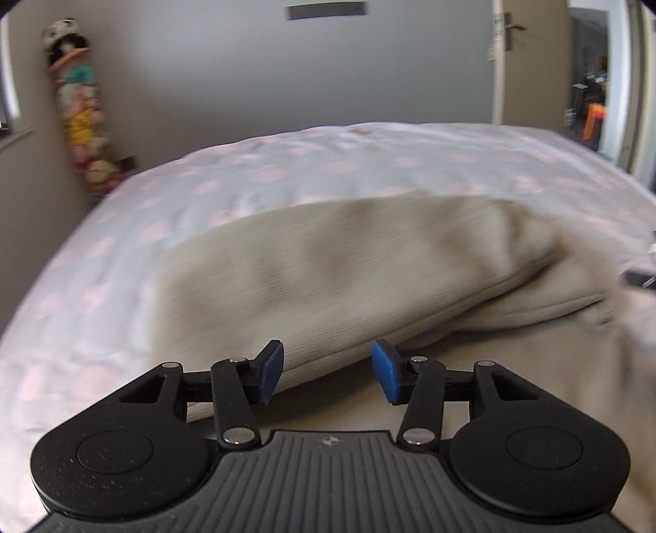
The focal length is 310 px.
| dist the beige garment at (369, 263) to pixel (102, 372) | 12.8 in. |
| farther from camera (the beige garment at (369, 263) vs pixel (231, 420)) | The beige garment at (369, 263). |
| pixel (231, 420) distance from pixel (293, 417) | 6.8 in. |
| camera distance difference pixel (384, 112) vs pixel (316, 246) | 50.8 in. |
